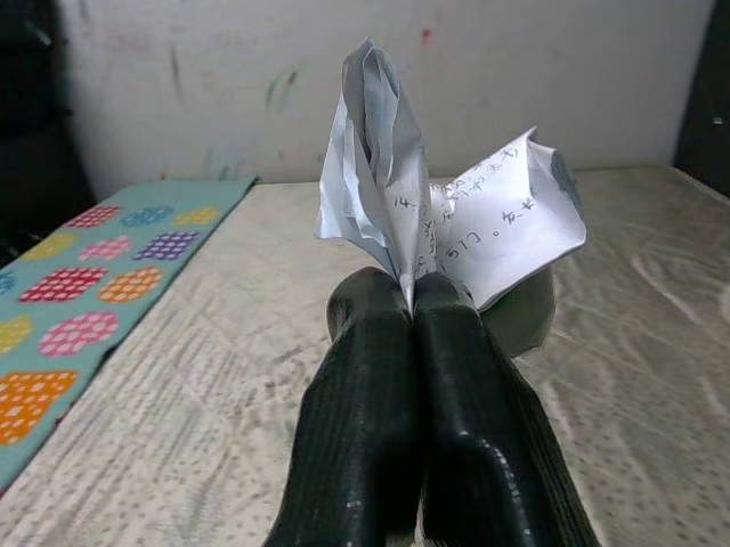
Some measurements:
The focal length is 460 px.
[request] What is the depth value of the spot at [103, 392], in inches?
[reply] 27.0
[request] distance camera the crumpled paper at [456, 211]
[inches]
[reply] 5.2
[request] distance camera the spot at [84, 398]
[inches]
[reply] 26.6
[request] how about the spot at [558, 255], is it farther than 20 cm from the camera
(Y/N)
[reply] N
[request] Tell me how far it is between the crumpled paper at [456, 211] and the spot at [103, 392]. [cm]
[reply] 72.8
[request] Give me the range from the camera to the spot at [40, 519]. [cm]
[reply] 51.8
